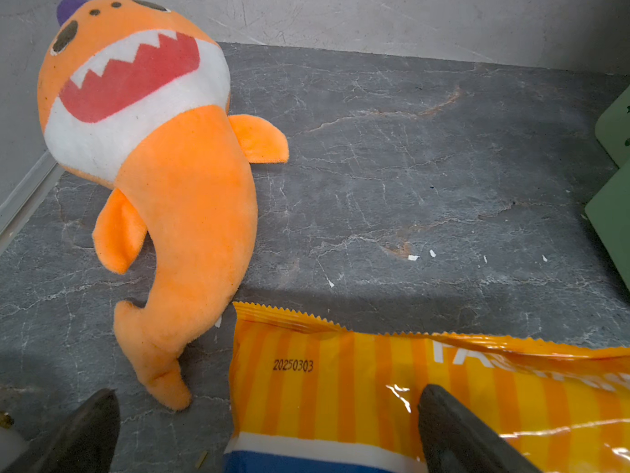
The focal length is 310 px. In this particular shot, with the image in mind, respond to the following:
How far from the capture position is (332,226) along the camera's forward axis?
218 mm

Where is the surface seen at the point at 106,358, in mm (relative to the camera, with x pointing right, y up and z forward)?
(-110, -60, 146)

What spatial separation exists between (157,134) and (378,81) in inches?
10.32

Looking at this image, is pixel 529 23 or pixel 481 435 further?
pixel 529 23

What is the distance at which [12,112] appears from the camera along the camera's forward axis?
0.790 feet

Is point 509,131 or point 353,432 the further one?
point 509,131

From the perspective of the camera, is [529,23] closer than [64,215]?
No

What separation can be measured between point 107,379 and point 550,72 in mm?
498

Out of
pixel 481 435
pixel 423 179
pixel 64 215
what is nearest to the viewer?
pixel 481 435

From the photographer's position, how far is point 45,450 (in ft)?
0.193

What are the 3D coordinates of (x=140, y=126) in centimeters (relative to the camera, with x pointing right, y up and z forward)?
(-9.1, 5.3, 14.6)

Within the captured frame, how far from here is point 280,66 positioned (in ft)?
1.113

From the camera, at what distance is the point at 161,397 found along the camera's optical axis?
0.445 feet

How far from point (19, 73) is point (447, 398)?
15.41 inches

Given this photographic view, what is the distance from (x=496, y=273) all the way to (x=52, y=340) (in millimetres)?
265

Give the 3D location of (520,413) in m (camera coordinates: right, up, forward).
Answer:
(0.060, -0.049, 0.102)

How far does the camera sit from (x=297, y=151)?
0.260 m

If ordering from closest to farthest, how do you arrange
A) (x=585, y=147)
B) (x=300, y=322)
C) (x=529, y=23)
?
(x=300, y=322) → (x=585, y=147) → (x=529, y=23)

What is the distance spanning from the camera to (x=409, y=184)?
252 millimetres

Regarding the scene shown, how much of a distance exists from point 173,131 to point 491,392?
0.167 m

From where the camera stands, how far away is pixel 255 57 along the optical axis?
34.8 cm

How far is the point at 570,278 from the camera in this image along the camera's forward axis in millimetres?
219

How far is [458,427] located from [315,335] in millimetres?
54
